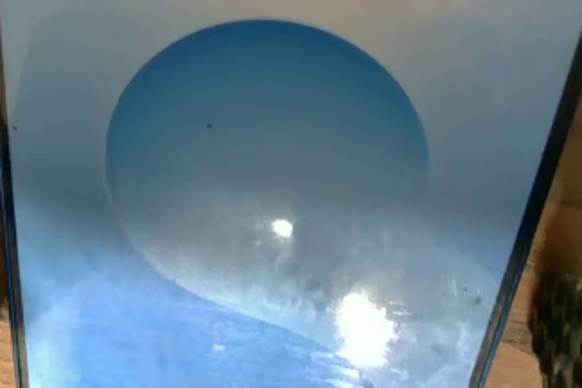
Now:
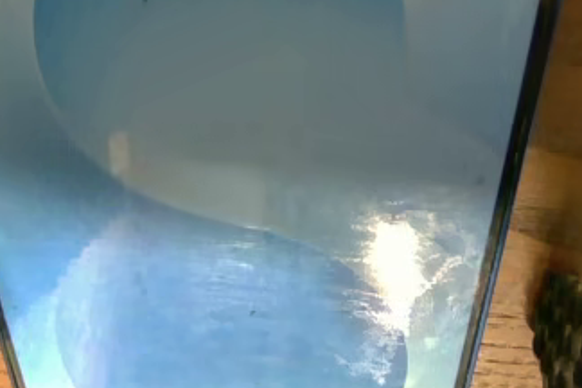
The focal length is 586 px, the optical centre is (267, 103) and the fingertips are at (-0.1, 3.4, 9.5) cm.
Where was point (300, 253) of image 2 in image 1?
[312, 349]
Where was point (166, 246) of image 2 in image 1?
[191, 332]
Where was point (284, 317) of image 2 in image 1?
out of view
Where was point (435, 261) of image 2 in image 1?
[431, 366]
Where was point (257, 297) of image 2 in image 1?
[267, 384]
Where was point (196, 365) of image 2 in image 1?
out of view
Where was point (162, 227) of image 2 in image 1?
[191, 313]
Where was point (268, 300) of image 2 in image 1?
out of view
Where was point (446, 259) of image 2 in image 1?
[441, 366]
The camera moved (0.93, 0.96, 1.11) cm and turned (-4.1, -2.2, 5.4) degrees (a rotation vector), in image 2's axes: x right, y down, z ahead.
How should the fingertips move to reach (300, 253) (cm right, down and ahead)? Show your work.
Same point in image 1: (312, 349)
Lens distortion: small
Corrected for the turn = (312, 349) rotated by (4.1, 2.2, -5.4) degrees = (354, 296)
Disparity in x = 354 - 300 = 54 px
Pixels from centre = 354 - 267 = 87 px
Depth = (focal length · move right - pixels from centre · move ahead) / disparity = (586 · 0.93 - 87 · 1.11) / 54 = (544.98 - 96.57) / 54 = 448.41 / 54 = 8.3 cm
Right of the camera = (x - centre x) · depth / focal length = (300 - 267) · 8.3 / 586 = 0.5 cm
Down from the camera = (y - centre y) · depth / focal length = (253 - 103) · 8.3 / 586 = 2.1 cm
Offset = (right, down, depth) - fingertips = (0.5, 2.1, 8.3) - (-0.1, 3.4, 9.5) = (0.6, -1.3, -1.2) cm
Is that point where the fingertips would close? maybe
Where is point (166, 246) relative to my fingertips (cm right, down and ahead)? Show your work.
Same point in image 1: (191, 332)
Lens distortion: small
Corrected for the turn = (191, 332) rotated by (4.1, 2.2, -5.4) degrees = (235, 289)
Disparity in x = 235 - 166 = 69 px
Pixels from centre = 235 - 267 = -32 px
Depth = (focal length · move right - pixels from centre · move ahead) / disparity = (586 · 0.93 - (-32) · 1.11) / 69 = (544.98 - (-35.52)) / 69 = 580.5 / 69 = 8.4 cm
Right of the camera = (x - centre x) · depth / focal length = (166 - 267) · 8.4 / 586 = -1.4 cm
Down from the camera = (y - centre y) · depth / focal length = (246 - 103) · 8.4 / 586 = 2.0 cm
Offset = (right, down, depth) - fingertips = (-1.4, 2.0, 8.4) - (-0.1, 3.4, 9.5) = (-1.3, -1.4, -1.1) cm
Is that point where the fingertips would close? maybe
